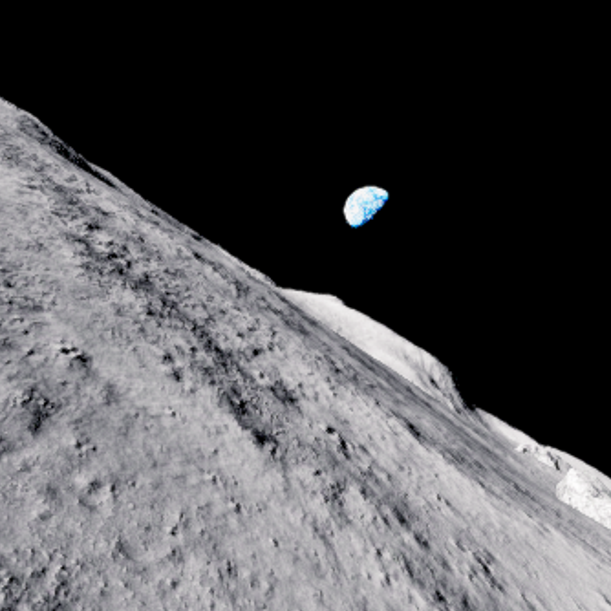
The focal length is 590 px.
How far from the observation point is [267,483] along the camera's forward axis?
1727 cm

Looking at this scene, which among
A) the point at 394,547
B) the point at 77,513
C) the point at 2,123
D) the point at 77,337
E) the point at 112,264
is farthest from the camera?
the point at 2,123

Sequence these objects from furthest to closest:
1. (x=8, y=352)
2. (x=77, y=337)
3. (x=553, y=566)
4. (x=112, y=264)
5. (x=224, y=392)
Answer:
(x=112, y=264), (x=553, y=566), (x=224, y=392), (x=77, y=337), (x=8, y=352)

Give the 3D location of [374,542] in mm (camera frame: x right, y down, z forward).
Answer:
(2162, 7182, 17411)

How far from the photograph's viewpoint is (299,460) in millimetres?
20464

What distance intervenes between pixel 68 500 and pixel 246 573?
3845 millimetres

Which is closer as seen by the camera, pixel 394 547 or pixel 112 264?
pixel 394 547

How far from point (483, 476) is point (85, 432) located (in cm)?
3004

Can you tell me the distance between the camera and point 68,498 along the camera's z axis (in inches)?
469

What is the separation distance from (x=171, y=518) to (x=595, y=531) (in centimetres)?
3918

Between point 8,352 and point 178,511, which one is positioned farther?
point 8,352

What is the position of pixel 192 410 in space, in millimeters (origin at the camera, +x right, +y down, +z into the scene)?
(-3391, 3385, 19259)

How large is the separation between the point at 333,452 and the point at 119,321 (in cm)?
966

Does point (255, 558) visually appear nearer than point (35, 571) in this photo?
No

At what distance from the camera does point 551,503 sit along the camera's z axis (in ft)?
143

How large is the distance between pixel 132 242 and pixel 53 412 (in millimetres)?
30509

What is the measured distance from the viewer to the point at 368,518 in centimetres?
1892

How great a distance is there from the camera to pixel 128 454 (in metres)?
14.6

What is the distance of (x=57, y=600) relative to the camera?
31.3ft

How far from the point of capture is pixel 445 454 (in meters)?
37.5

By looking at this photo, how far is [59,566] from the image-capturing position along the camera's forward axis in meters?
10.2

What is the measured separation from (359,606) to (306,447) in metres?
8.66

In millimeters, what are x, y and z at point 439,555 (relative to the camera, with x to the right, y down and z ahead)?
(4629, 8497, 19202)
